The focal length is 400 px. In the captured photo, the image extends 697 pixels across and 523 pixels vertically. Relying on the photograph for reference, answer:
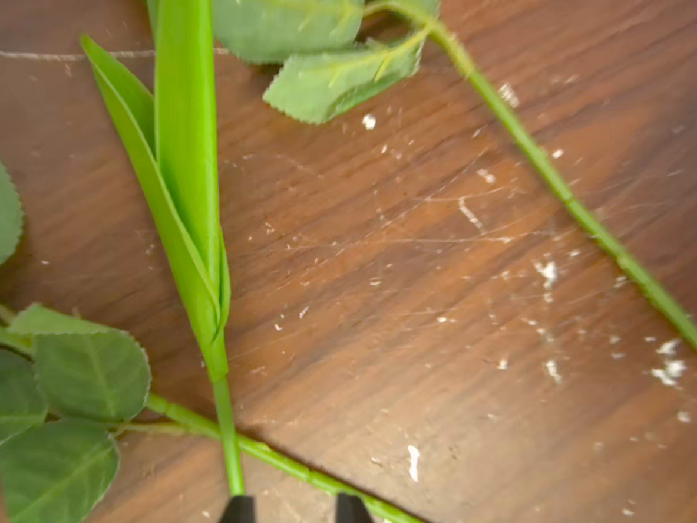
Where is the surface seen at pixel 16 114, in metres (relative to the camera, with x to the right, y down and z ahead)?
(-0.111, -0.046, 0.119)

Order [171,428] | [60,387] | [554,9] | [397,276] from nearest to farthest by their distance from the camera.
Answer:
[60,387]
[171,428]
[397,276]
[554,9]

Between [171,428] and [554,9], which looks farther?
[554,9]

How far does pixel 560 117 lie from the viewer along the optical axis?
0.595ft

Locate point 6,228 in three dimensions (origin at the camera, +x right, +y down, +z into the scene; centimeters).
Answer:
(-11.1, -1.0, 11.4)

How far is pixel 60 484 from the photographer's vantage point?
0.348 ft

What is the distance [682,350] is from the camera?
19.6 centimetres

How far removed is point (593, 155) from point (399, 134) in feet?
0.28

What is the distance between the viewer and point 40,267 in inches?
4.69

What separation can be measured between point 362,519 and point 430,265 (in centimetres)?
9.6

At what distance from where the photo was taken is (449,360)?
163 millimetres

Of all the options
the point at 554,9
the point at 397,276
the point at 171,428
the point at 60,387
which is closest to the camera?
the point at 60,387

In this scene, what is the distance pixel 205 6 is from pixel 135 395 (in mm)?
109

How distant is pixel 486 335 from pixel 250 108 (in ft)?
0.41

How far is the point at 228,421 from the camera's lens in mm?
128

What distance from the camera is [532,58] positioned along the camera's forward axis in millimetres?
179

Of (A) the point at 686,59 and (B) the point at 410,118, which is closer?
(B) the point at 410,118

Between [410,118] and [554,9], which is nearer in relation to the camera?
[410,118]

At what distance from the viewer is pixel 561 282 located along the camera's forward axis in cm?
17.9

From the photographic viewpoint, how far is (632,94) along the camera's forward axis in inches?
7.57

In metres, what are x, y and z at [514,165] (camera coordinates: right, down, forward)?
(0.065, -0.035, 0.174)

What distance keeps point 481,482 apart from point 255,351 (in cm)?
10.4

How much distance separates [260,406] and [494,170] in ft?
0.41
